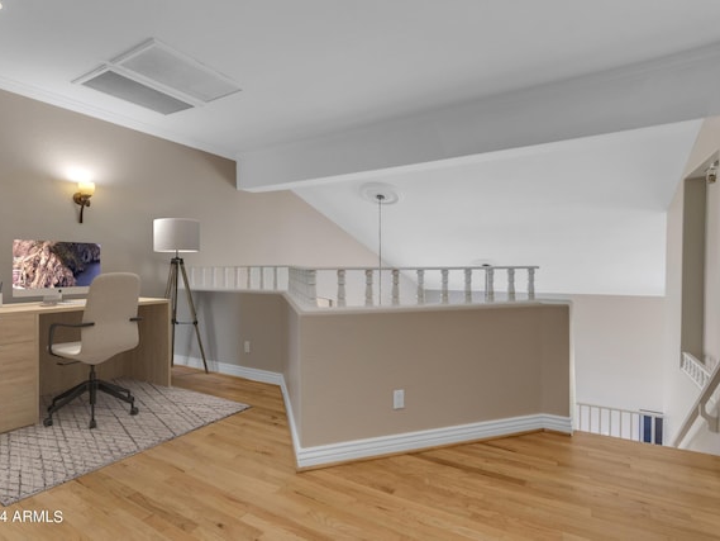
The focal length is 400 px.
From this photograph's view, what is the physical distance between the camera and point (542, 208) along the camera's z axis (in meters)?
4.39

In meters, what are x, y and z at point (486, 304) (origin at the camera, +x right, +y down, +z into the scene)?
(0.84, 0.23, 2.59)

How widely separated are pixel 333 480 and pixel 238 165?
388 cm

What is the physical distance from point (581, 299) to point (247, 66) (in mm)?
5746

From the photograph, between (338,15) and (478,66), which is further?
(478,66)

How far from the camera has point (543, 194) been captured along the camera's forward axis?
4.17 metres

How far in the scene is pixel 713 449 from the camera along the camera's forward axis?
2819 millimetres

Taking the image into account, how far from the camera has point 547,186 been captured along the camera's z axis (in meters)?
4.05

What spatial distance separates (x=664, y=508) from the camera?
1.77 metres

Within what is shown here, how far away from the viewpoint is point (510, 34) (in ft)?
7.59

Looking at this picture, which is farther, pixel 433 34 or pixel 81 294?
pixel 81 294

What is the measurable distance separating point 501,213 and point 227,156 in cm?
335

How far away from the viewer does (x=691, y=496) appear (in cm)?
186

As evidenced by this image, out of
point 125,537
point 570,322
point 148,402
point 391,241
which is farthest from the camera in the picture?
point 391,241

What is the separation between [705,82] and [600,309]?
4195 millimetres

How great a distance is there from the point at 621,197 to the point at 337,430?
363 cm

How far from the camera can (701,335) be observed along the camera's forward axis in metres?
3.50

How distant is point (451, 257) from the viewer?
6.05m

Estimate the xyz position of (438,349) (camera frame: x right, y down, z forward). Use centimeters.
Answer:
(50, 50, 251)

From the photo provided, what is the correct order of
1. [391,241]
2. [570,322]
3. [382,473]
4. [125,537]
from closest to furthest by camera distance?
[125,537] → [382,473] → [570,322] → [391,241]

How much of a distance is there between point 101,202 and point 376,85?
106 inches

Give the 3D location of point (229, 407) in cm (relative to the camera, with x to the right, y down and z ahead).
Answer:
(-101, 106, 313)

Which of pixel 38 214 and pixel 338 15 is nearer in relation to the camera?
pixel 338 15
